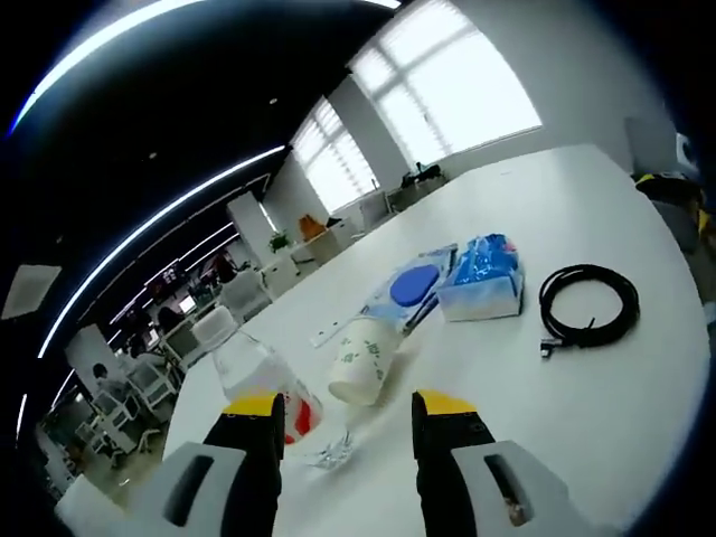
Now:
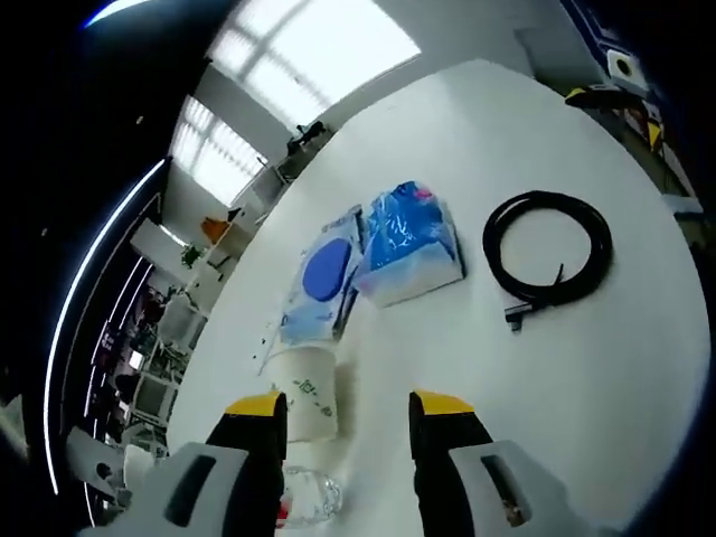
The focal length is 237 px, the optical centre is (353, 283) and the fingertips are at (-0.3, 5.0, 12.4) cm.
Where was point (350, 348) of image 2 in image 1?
[412, 346]
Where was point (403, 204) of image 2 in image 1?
[492, 246]
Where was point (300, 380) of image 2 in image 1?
[371, 343]
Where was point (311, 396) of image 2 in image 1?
[374, 358]
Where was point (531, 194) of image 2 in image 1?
[587, 266]
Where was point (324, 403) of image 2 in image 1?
[381, 368]
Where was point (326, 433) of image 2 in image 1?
[369, 396]
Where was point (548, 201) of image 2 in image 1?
[599, 275]
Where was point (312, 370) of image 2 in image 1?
[383, 340]
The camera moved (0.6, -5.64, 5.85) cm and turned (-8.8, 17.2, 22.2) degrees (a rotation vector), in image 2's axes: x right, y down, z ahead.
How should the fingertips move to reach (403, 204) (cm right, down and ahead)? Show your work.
Match in image 1: (492, 246)
Lens distortion: too large to triangulate
Depth by eye ≈ 23.1 cm
Right of the camera ≈ 5.2 cm
Down from the camera ≈ -8.2 cm
Offset = (right, down, depth) - fingertips = (5.2, -8.2, 23.1) - (-0.3, 5.0, 12.4) = (5.5, -13.2, 10.7) cm
If I closed now, would that point be between the fingertips? no
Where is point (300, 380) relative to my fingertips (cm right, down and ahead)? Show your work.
Match in image 1: (371, 343)
Lens distortion: too large to triangulate
Depth by eye ≈ 19.1 cm
Right of the camera ≈ -4.6 cm
Down from the camera ≈ 8.5 cm
Offset = (right, down, depth) - fingertips = (-4.6, 8.5, 19.1) - (-0.3, 5.0, 12.4) = (-4.3, 3.5, 6.7) cm
If I closed now, would that point be between the fingertips? no
